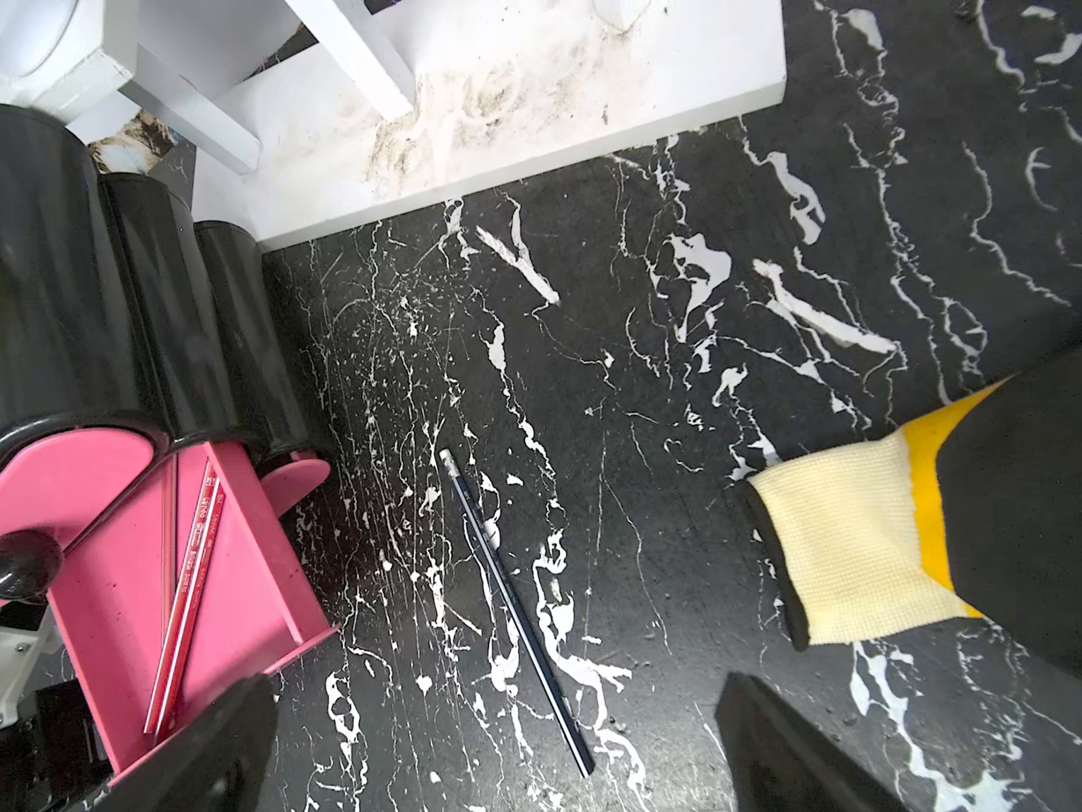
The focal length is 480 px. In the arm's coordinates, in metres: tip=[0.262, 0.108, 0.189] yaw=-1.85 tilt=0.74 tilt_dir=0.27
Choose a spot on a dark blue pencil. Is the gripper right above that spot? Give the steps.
Dark blue pencil: at (512, 610)
Where the gripper would land: (643, 580)
Error right in the picture: about -0.075 m
Error up in the picture: about -0.021 m
Picture right, in the arm's axes = (cos(yaw), sin(yaw)) = (cos(-1.85), sin(-1.85)) = (-0.276, -0.961)
Picture up, in the arm's axes = (-sin(yaw), cos(yaw)) = (0.961, -0.276)
Move = error right * picture right + error up * picture up = -0.075 * (-0.276, -0.961) + (-0.021) * (0.961, -0.276) = (0.001, 0.078) m
New position = tip + move = (0.262, 0.108) + (0.001, 0.078) = (0.263, 0.186) m
Length of the move = sqrt(0.001^2 + 0.078^2) = 0.078 m
Lined up (within 0.02 m)? 0.078 >= 0.02, so no
